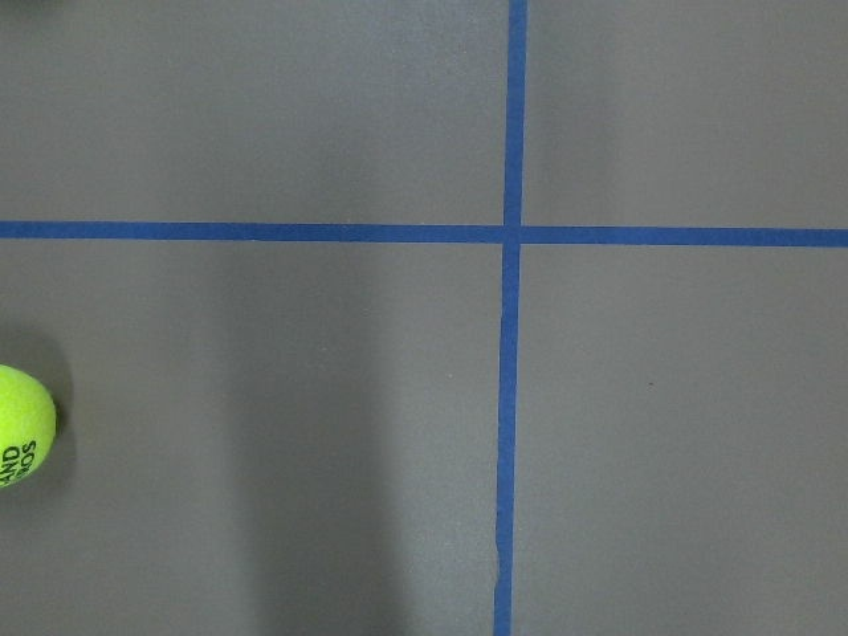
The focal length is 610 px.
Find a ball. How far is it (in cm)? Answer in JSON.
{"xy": [28, 410], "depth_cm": 32.3}
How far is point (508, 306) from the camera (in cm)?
35.2
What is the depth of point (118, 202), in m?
0.355
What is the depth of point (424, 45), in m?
0.345
